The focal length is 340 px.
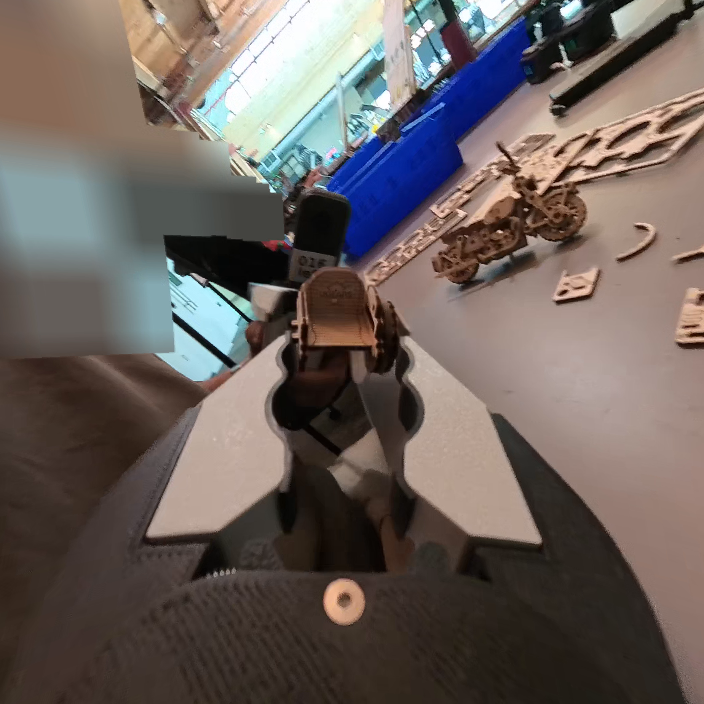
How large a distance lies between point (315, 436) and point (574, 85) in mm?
1229

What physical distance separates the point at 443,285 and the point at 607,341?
194mm

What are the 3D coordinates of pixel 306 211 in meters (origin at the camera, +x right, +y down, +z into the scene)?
(-0.039, -0.117, 0.292)

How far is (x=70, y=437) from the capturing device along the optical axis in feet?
0.673

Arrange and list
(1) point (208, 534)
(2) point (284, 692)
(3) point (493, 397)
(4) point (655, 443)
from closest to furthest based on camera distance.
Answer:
(2) point (284, 692) < (1) point (208, 534) < (4) point (655, 443) < (3) point (493, 397)

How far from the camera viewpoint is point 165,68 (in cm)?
469.6

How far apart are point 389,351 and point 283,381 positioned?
0.054 m

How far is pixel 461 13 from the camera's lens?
4218 millimetres

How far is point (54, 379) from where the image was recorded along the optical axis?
228mm

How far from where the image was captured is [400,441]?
0.237 m

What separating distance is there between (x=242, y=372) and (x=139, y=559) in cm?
5.8

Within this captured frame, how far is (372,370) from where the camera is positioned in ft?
0.478

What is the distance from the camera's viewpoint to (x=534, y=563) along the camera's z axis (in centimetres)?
5.7

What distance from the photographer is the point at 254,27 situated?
4.781 meters

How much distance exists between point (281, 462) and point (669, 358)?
0.610 feet

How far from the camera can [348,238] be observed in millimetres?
664

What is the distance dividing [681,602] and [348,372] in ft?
0.700

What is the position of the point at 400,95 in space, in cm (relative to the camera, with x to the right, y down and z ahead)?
(16.8, -88.7, 123.4)

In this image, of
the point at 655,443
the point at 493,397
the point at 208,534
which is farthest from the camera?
the point at 493,397

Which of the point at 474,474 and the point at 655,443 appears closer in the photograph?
the point at 474,474

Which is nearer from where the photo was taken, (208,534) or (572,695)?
(572,695)

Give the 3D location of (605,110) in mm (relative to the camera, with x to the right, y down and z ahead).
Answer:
(291, -276, 410)

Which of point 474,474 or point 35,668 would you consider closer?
point 35,668
